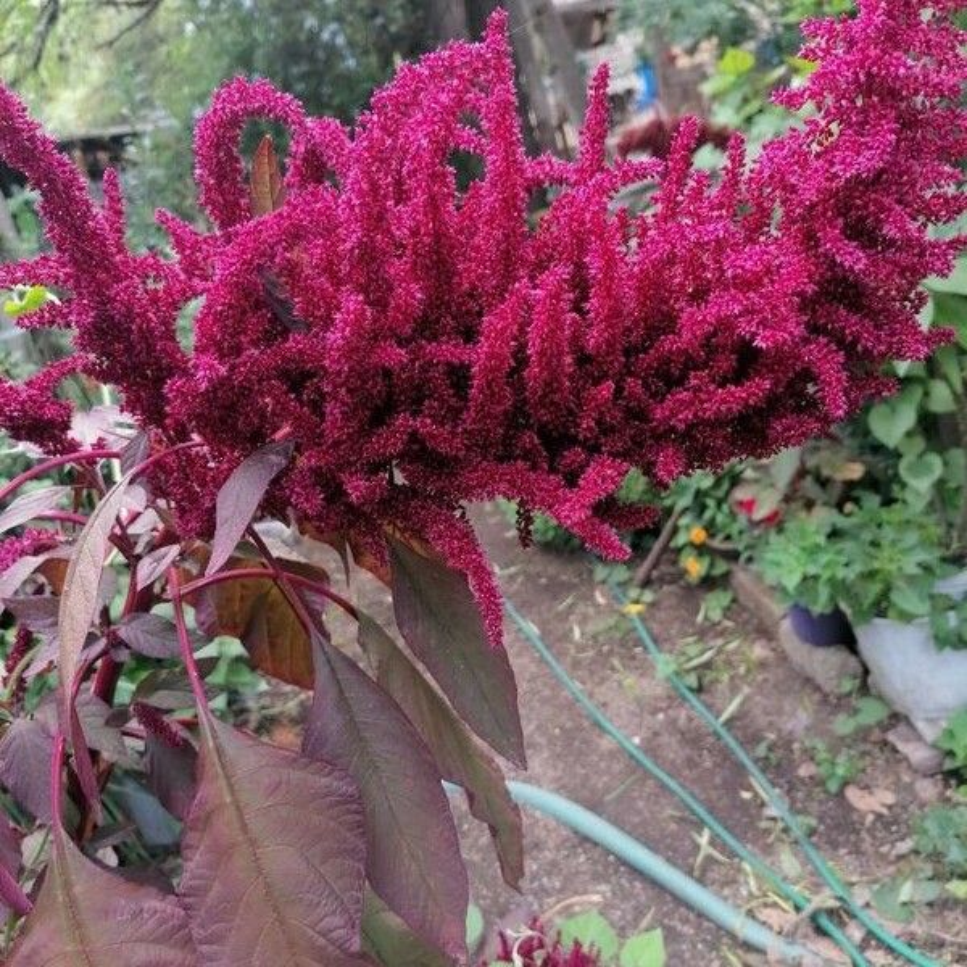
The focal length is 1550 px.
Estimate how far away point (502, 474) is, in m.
0.722
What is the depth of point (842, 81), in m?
0.703
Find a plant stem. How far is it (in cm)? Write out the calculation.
Pixel: (274, 577)
Opposite edges: (184, 585), (353, 605)
Size in pixels = sqrt((353 - 184)**2 + (605 - 585)**2) = 170 px
Real size ~ 8.8 cm
Depth = focal length * real size / size in pixels = 1550 * 8.8 / 170 = 80.2 cm
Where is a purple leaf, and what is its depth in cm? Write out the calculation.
Pixel: (392, 800)
Opposite edges: (318, 635), (463, 961)
Size in pixels = sqrt((463 - 318)**2 + (961 - 635)**2) = 357 px
Real size ~ 18.0 cm
Depth = focal length * real size / size in pixels = 1550 * 18.0 / 357 = 78.2 cm
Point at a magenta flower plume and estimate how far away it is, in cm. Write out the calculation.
Pixel: (543, 950)
Opposite edges: (498, 942), (600, 958)
Size in pixels = sqrt((600 - 498)**2 + (958 - 942)**2) = 103 px
Real size ~ 6.9 cm
Depth = focal length * real size / size in pixels = 1550 * 6.9 / 103 = 103.8 cm
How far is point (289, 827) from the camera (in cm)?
75.2
